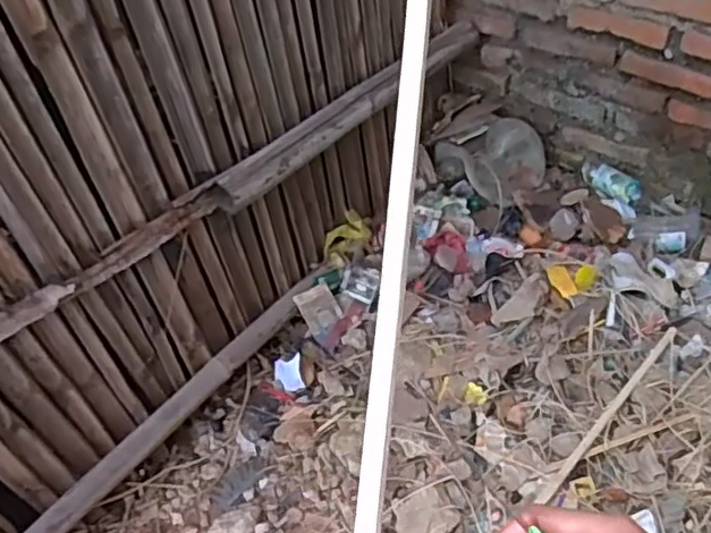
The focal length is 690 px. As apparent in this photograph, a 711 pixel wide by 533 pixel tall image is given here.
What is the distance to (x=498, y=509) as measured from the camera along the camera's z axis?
1.051 metres

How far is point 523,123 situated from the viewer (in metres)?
1.675

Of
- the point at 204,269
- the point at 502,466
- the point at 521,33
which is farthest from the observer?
the point at 521,33

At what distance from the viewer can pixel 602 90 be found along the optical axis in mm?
1560

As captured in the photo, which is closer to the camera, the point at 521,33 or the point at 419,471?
the point at 419,471

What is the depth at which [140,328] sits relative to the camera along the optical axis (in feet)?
3.858

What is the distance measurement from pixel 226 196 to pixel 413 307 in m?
0.446

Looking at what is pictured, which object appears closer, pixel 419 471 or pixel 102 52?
pixel 102 52

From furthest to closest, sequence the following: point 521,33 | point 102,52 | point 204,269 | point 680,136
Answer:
1. point 521,33
2. point 680,136
3. point 204,269
4. point 102,52

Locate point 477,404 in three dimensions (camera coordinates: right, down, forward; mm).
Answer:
(231, 258, 1240)

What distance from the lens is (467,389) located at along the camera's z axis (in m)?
1.264

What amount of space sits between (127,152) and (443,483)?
2.312ft

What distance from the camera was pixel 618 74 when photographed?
1516mm

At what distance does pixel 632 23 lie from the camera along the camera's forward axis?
4.705 feet

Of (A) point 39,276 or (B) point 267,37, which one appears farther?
(B) point 267,37

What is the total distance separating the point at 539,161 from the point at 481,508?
0.906m

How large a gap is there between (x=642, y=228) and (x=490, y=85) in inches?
21.24

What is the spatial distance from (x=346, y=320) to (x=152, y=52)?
24.04 inches

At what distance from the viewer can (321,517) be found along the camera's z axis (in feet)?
3.674

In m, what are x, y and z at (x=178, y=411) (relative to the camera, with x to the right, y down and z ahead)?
(-0.308, 0.262, 1.246)

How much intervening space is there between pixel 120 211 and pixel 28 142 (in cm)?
16.6

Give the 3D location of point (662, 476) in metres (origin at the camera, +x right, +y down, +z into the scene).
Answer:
(0.511, 0.348, 1.049)

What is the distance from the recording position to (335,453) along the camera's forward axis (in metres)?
1.205
